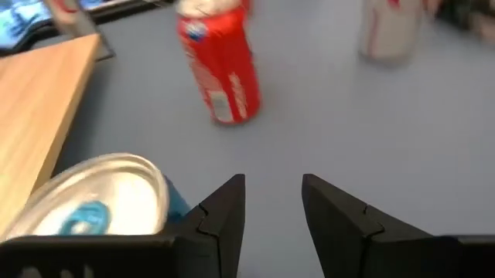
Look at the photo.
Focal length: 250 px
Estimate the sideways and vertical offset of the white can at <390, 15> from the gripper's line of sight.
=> 140 millimetres right, 91 millimetres up.
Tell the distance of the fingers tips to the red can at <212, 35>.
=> Approx. 145 millimetres.
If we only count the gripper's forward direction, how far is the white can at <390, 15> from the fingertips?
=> Approx. 199 millimetres.
